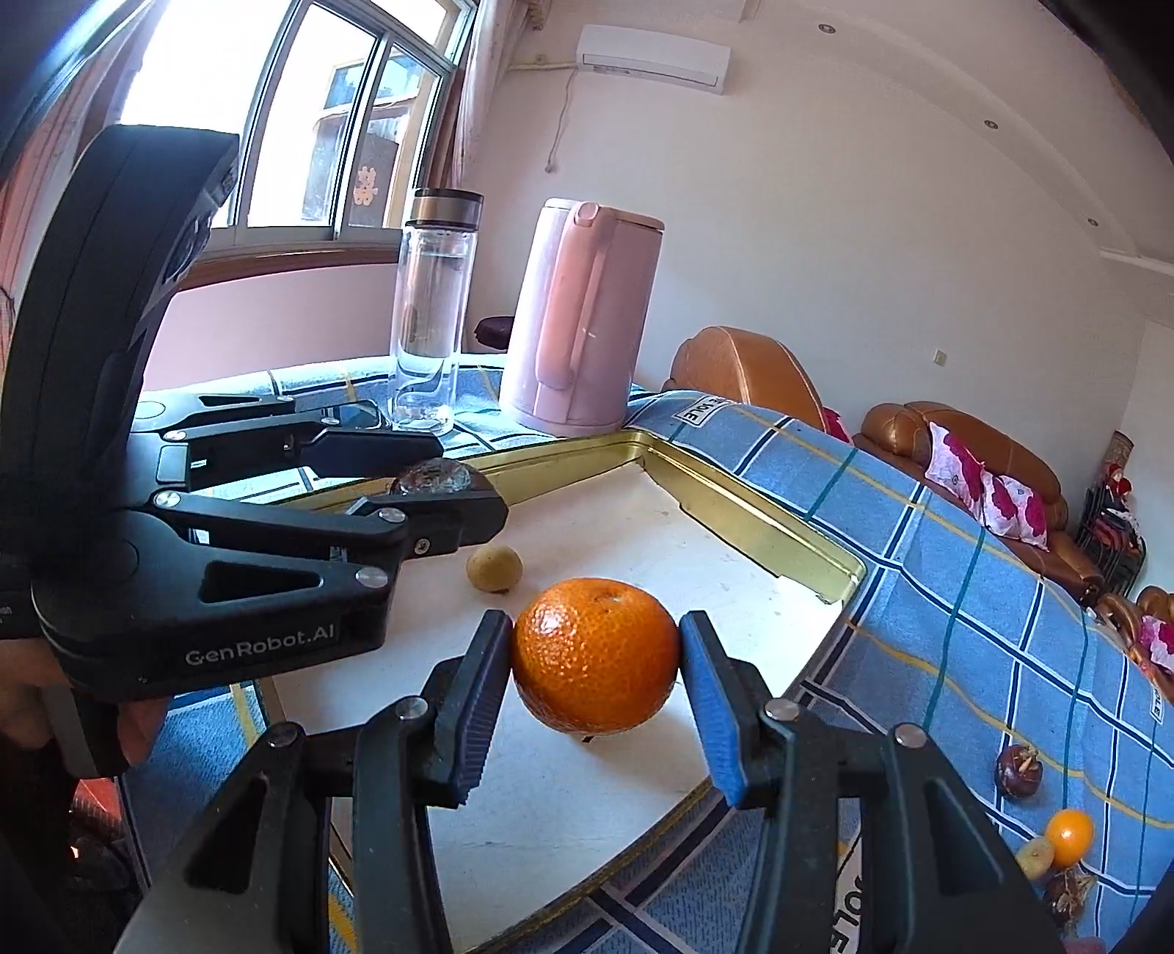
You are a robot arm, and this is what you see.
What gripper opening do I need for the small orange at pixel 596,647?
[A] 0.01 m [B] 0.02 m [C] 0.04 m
C
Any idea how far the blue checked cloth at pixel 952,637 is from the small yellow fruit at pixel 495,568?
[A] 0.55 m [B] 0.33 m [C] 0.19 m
B
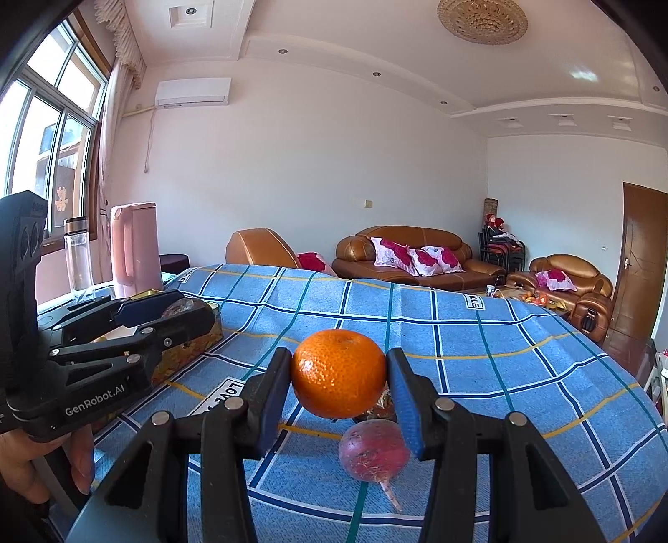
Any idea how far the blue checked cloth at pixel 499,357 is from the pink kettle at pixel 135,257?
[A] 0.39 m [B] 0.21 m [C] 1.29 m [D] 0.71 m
D
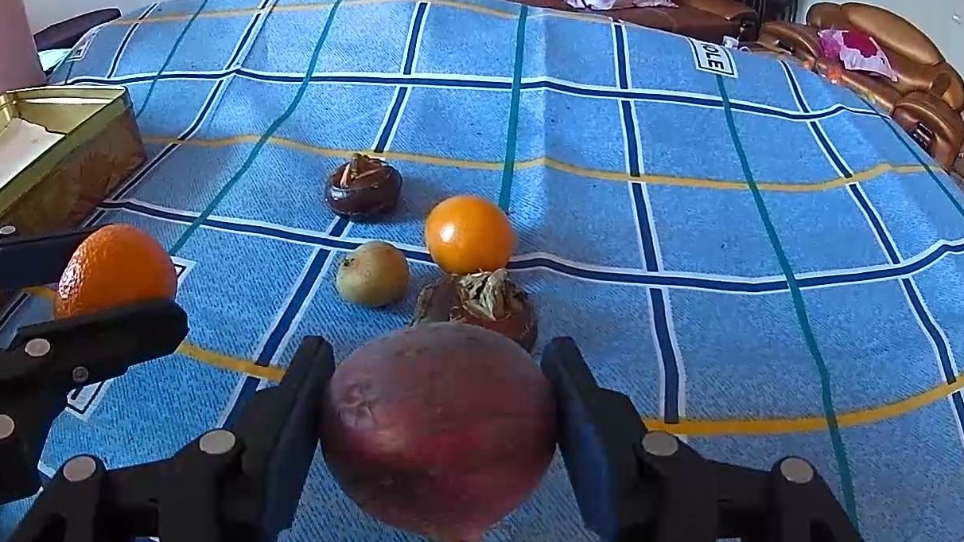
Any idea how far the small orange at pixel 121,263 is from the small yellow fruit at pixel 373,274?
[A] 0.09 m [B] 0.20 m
A
